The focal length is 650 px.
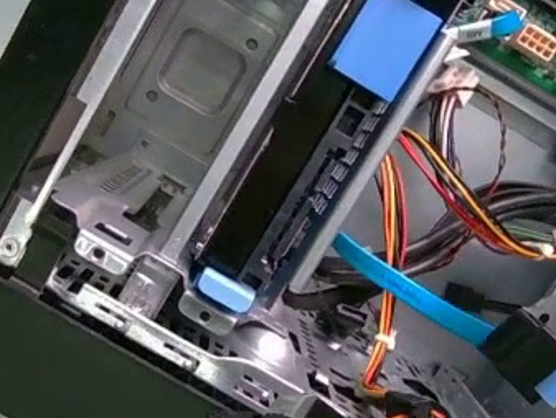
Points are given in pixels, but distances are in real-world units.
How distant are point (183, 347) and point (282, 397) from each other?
0.031 m

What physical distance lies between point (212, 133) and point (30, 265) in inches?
6.76

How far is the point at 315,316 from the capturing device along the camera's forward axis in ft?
1.033

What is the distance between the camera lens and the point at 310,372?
22.6 centimetres

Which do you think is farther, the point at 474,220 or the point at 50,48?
the point at 474,220

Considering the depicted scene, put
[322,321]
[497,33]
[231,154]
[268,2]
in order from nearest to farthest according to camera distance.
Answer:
1. [231,154]
2. [497,33]
3. [322,321]
4. [268,2]

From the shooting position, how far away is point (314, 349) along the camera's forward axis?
27.3 cm

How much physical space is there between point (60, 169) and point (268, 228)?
2.44 inches

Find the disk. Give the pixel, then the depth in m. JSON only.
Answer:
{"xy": [317, 157], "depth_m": 0.190}

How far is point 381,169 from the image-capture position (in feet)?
0.901

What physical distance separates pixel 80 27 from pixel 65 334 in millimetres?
82

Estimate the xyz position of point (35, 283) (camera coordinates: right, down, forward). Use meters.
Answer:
(-0.068, 0.021, 0.176)

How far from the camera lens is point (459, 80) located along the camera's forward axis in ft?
1.053

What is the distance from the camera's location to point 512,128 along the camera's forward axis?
0.341 metres

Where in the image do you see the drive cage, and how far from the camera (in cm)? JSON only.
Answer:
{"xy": [179, 66], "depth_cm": 32.9}

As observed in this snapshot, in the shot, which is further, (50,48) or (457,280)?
(457,280)

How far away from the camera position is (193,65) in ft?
1.082

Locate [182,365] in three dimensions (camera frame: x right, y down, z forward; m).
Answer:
(-0.027, 0.044, 0.183)

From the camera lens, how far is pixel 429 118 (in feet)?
1.099
